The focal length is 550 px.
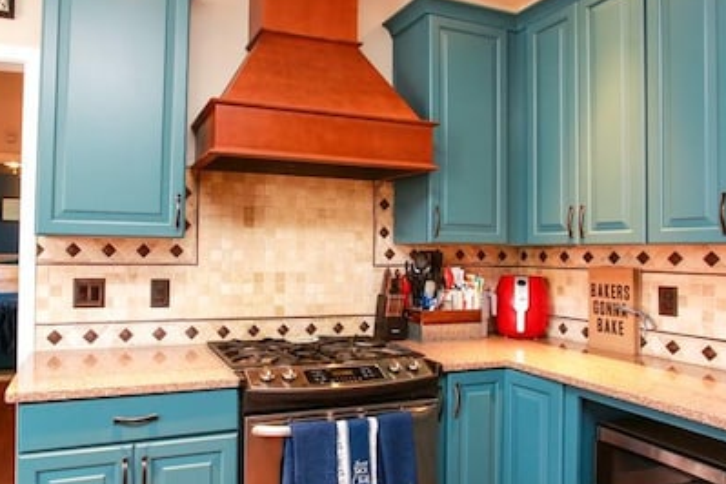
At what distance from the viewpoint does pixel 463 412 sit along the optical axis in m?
2.22

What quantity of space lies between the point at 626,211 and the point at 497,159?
2.14ft

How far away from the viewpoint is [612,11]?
7.58ft

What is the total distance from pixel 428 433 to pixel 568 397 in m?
0.51

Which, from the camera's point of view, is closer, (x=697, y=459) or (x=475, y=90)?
(x=697, y=459)

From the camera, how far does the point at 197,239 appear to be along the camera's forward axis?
92.3 inches

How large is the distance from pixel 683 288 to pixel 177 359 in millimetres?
2024

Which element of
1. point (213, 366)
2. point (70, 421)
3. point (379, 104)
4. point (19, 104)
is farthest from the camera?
point (19, 104)

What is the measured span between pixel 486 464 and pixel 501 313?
0.83m

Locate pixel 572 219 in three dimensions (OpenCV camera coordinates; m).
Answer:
(0.88, -0.10, 2.49)

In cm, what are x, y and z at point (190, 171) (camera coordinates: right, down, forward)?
(-77, -31, 233)

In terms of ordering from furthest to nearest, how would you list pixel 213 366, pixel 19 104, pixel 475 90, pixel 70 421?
pixel 19 104 → pixel 475 90 → pixel 213 366 → pixel 70 421

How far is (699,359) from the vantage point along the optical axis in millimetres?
2310

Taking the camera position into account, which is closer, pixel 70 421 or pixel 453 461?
pixel 70 421

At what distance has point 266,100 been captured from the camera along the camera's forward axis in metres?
2.01

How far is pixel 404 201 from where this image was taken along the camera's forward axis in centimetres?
270

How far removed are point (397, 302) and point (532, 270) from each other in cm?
89

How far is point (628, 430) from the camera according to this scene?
6.32ft

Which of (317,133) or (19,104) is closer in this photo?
(317,133)

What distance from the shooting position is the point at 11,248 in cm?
642

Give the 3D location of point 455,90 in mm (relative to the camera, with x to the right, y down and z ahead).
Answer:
(414, -701, 2610)

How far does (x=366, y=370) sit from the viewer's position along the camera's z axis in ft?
6.49

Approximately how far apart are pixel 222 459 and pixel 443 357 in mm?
949
